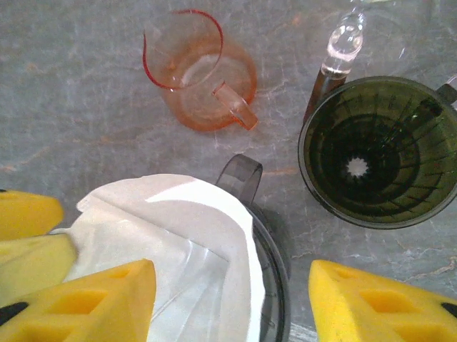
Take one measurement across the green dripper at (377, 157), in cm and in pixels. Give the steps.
True size ~ 10.5 cm
Edges: (377, 76), (377, 228)
Apparent size = 228 - 76 = 152 px
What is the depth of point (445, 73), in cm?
25.8
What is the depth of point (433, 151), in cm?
19.6
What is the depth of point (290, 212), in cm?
27.7
